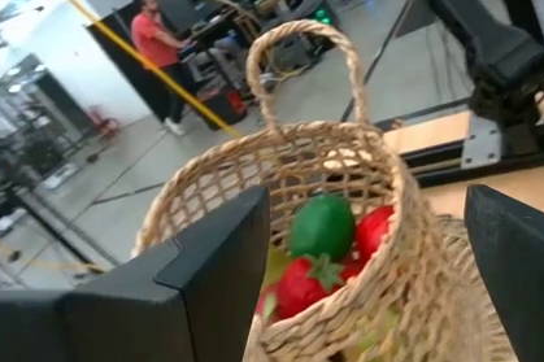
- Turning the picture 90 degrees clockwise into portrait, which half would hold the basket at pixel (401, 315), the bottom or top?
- bottom
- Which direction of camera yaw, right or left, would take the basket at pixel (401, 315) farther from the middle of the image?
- left
